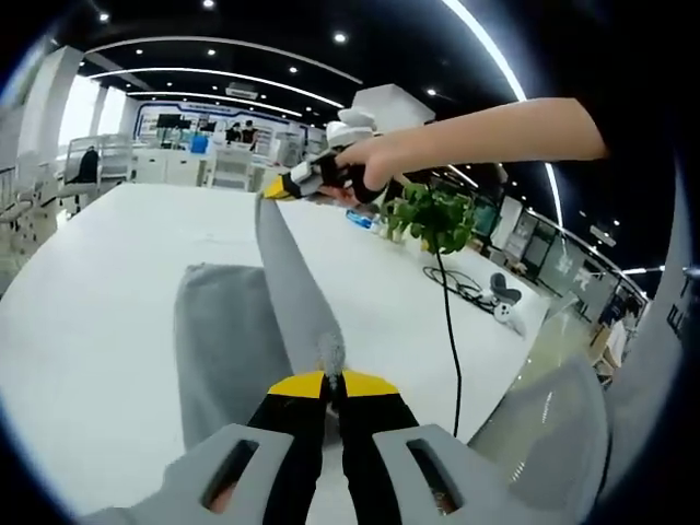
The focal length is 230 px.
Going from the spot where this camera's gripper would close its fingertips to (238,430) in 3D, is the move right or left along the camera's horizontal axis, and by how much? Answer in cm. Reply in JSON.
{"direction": "left", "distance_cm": 2.9}

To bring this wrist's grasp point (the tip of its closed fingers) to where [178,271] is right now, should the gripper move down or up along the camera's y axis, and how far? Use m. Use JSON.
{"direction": "up", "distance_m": 0.041}

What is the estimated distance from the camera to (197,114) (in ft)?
13.169

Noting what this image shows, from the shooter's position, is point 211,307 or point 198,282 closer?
point 211,307

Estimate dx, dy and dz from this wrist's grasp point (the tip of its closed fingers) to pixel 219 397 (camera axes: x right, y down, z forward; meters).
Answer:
(-0.124, 0.085, 0.063)

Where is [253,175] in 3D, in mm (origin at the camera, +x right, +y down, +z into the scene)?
(-1072, -1105, 2524)

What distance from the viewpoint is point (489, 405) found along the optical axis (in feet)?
0.903

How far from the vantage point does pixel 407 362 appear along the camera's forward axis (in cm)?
33.4

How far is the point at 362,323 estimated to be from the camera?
397 mm

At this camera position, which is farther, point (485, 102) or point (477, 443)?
point (485, 102)

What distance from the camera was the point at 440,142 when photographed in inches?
7.98

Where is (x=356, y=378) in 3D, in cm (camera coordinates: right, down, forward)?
(0.6, 5.0, 9.5)

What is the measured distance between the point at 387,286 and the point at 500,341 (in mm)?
348

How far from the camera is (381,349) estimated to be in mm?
347

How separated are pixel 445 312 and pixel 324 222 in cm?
59.3

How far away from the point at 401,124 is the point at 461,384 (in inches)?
153.10

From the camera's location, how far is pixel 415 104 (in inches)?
122.52

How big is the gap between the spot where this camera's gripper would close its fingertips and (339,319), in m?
0.266

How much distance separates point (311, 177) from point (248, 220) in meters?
0.456

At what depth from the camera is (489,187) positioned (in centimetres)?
181.3

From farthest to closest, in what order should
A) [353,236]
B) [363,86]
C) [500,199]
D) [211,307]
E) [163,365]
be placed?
1. [363,86]
2. [500,199]
3. [353,236]
4. [211,307]
5. [163,365]

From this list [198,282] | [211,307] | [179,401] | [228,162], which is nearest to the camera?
[179,401]

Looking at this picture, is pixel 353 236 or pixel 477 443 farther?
pixel 353 236

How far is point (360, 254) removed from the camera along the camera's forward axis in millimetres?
716

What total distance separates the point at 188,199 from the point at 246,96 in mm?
5999

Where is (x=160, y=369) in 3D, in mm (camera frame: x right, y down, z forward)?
(-201, 114, 179)

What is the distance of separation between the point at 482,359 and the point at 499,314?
0.956 ft
